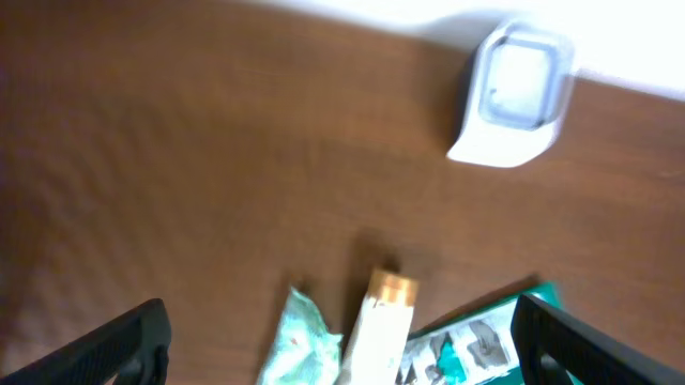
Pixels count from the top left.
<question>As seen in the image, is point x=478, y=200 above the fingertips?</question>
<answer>Yes.</answer>
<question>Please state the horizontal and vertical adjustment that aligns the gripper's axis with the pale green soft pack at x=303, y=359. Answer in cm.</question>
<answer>It's 3.9 cm to the left and 22.2 cm down in the gripper's frame.</answer>
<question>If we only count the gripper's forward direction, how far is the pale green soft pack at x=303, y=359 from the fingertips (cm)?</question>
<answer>16.0 cm or so.</answer>
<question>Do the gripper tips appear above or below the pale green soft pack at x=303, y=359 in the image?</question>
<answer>In the image, the gripper tips are above the pale green soft pack at x=303, y=359.</answer>
